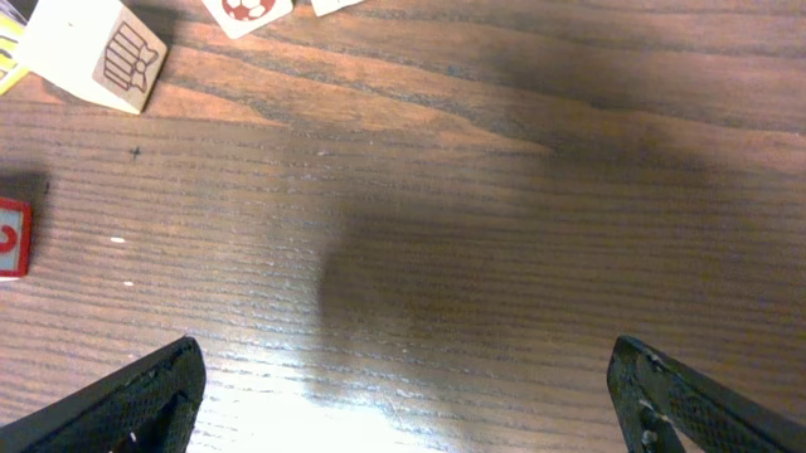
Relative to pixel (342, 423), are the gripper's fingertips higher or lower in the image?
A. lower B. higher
B.
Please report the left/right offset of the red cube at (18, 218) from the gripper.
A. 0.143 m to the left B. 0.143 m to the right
A.
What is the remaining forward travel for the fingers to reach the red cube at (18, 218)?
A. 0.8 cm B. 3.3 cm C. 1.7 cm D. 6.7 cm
D.
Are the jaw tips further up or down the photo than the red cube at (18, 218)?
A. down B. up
A.
